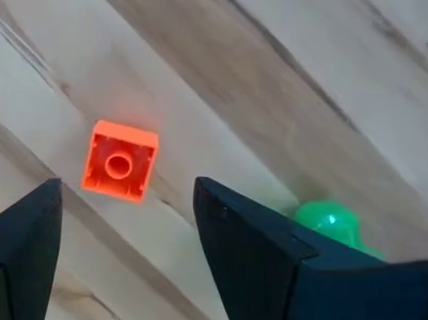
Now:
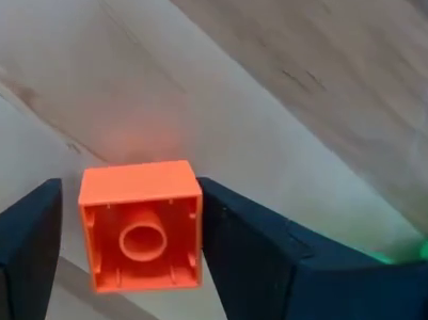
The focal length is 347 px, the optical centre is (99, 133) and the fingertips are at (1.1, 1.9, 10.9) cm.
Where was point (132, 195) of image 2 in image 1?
[120, 136]
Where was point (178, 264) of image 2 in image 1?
[135, 184]
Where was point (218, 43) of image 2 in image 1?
[174, 69]
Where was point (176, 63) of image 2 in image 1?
[150, 78]
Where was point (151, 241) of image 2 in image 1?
[122, 167]
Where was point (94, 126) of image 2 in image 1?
[101, 106]
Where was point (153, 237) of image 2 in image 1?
[124, 165]
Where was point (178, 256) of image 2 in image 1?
[135, 182]
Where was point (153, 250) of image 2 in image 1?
[122, 173]
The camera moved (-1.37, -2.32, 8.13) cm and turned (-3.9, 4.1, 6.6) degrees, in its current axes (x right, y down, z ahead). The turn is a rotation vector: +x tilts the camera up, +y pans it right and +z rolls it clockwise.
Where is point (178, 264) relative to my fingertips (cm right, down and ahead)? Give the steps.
Match in image 1: (135, 184)
Lens distortion: small
Without the rotation = (135, 184) rotated by (3.9, -4.1, -6.6) degrees = (114, 157)
Parallax in y = 157 − 264 = -107 px
Pixels from centre = 157 − 133 = 24 px
Depth = (focal length × move down − pixels from centre × move ahead) ÷ parallax = (347 × (-2.32) − 24 × 8.13) ÷ (-107) = (-805.04 − 195.12) ÷ (-107) = -1000.16 ÷ (-107) = 9.3 cm
Right of the camera = (x − centre x) × depth ÷ focal length = (178 − 99) × 9.3 ÷ 347 = 2.1 cm
Down from the camera = (y − centre y) × depth ÷ focal length = (264 − 133) × 9.3 ÷ 347 = 3.5 cm
Offset = (right, down, depth) − fingertips = (2.1, 3.5, 9.3) − (1.1, 1.9, 10.9) = (1.0, 1.6, -1.6) cm
Between the fingers? maybe
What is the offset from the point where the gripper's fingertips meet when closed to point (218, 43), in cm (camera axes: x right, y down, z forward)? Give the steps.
Match in image 1: (174, 69)
Lens distortion: small
Without the rotation = (174, 69) rotated by (3.9, -4.1, -6.6) degrees = (140, 38)
Parallax in x = 140 − 218 = -78 px
Pixels from centre = 140 − 99 = 41 px
Depth = (focal length × move right − pixels from centre × move ahead) ÷ parallax = (347 × (-1.37) − 41 × 8.13) ÷ (-78) = (-475.39 − 333.33) ÷ (-78) = -808.72 ÷ (-78) = 10.4 cm
Right of the camera = (x − centre x) × depth ÷ focal length = (218 − 99) × 10.4 ÷ 347 = 3.6 cm
Down from the camera = (y − centre y) × depth ÷ focal length = (43 − 133) × 10.4 ÷ 347 = -2.7 cm
Offset = (right, down, depth) − fingertips = (3.6, -2.7, 10.4) − (1.1, 1.9, 10.9) = (2.5, -4.6, -0.5) cm
Between the fingers? no
